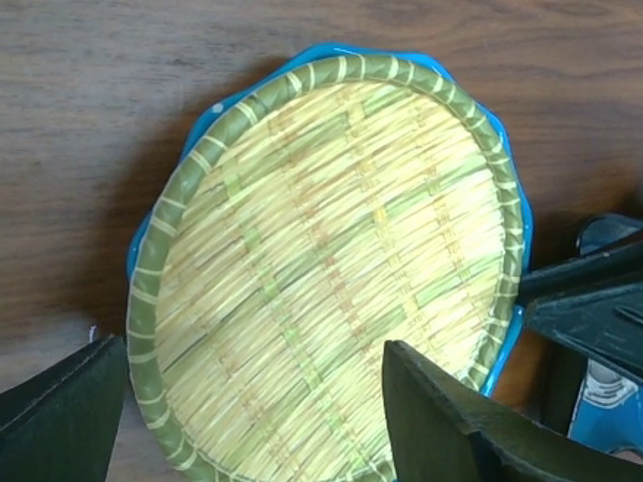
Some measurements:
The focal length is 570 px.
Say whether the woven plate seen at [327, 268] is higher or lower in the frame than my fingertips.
In the frame, the woven plate seen at [327, 268] appears higher than the fingertips.
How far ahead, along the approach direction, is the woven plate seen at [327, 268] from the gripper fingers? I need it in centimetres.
About 6.1 cm.
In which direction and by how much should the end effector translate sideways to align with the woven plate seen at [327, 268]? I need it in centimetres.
It comes to 2.5 cm to the right.
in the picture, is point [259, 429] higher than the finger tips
No.
